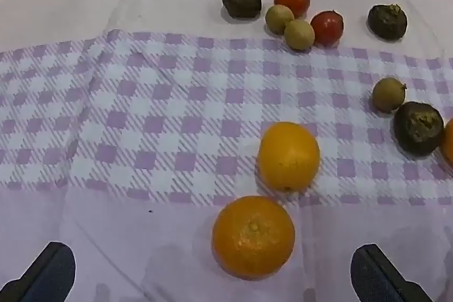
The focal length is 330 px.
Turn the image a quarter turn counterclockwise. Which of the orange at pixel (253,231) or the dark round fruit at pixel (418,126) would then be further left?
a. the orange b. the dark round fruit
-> b. the dark round fruit
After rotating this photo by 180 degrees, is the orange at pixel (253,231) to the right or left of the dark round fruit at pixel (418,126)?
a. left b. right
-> b. right
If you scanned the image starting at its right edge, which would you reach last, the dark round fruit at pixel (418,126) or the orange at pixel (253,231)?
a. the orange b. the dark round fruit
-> a. the orange
